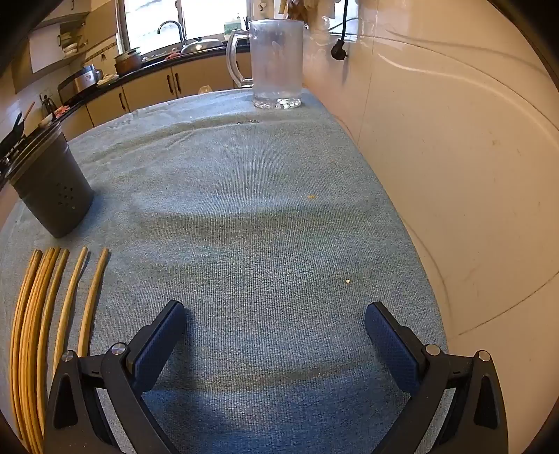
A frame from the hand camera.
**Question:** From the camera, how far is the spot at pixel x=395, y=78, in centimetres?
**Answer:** 23.5 cm

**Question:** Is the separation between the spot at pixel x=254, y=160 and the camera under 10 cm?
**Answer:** no

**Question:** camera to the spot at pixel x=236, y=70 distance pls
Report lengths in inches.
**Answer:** 10.9 in

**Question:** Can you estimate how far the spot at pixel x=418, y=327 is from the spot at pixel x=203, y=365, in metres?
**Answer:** 0.124 m

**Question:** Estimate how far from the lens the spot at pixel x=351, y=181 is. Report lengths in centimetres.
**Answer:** 17.6 cm

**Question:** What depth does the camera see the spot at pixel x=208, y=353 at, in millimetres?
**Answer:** 97 mm

